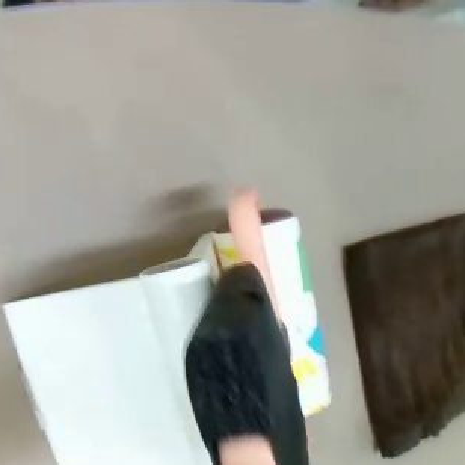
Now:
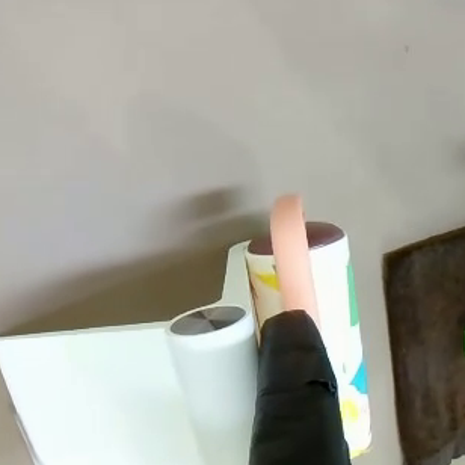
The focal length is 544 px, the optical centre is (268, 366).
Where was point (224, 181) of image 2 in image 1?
[194, 180]
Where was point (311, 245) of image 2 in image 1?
[264, 222]
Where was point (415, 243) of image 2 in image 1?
[372, 238]
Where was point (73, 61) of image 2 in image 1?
[70, 82]
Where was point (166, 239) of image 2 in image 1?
[148, 228]
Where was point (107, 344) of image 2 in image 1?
[96, 300]
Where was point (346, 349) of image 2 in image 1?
[301, 314]
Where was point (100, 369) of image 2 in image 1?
[90, 322]
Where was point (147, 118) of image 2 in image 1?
[130, 129]
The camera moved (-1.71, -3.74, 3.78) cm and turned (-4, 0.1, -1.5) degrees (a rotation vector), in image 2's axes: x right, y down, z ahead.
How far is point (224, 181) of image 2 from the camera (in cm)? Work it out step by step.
Same point in image 1: (194, 180)
Lens distortion: too large to triangulate
Depth ≈ 24.0 cm
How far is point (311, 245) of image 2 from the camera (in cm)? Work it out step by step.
Same point in image 1: (264, 222)
Lens distortion: small
Without the rotation = (264, 222) rotated by (4, -0.1, 1.5) degrees = (267, 180)
Parallax in y = 180 − 245 = -65 px
Pixels from centre = 180 − 366 = -186 px
Depth = (focal length × move down − pixels from centre × move ahead) ÷ parallax = (544 × (-3.74) − (-186) × 3.78) ÷ (-65) = (-2034.56 − (-703.08)) ÷ (-65) = -1331.48 ÷ (-65) = 20.5 cm
